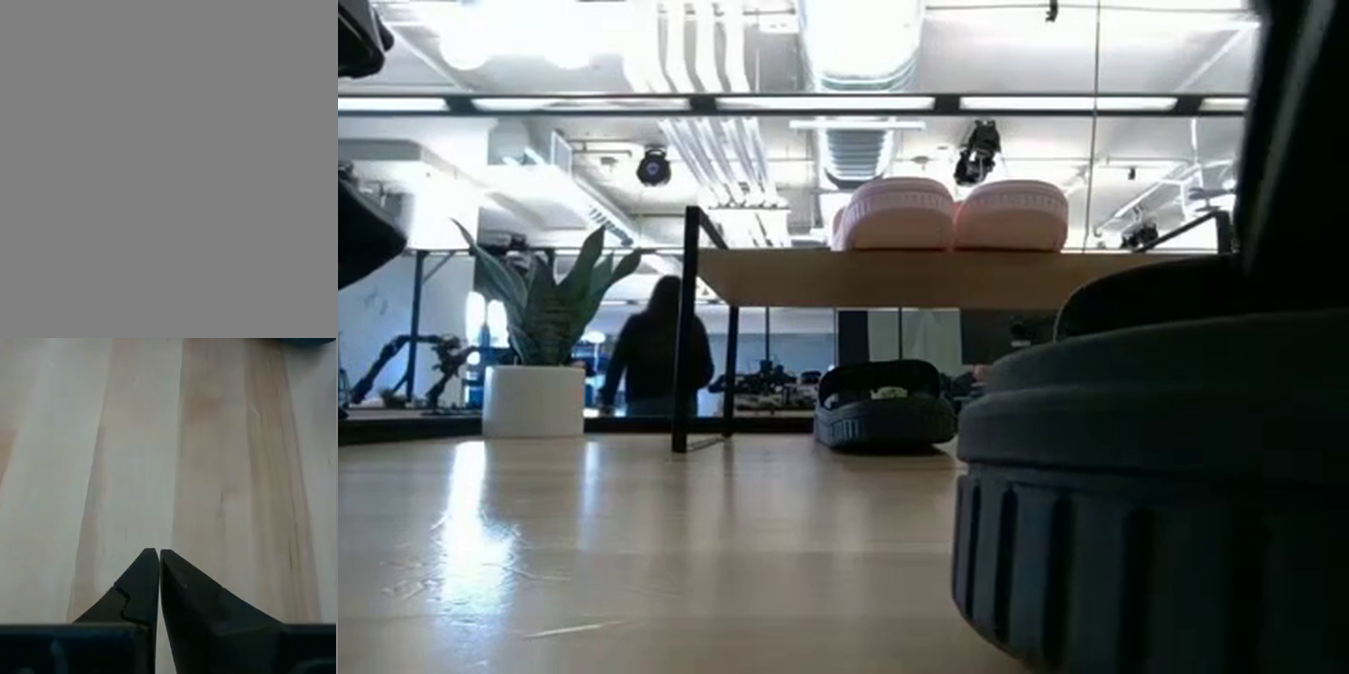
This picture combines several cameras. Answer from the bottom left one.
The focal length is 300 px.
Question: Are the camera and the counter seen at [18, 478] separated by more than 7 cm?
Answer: yes

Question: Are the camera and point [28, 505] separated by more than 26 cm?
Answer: no

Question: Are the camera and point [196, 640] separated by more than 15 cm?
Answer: no

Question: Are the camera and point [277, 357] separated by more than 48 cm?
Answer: no

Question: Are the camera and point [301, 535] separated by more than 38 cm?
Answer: no

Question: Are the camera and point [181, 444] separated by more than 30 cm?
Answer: no

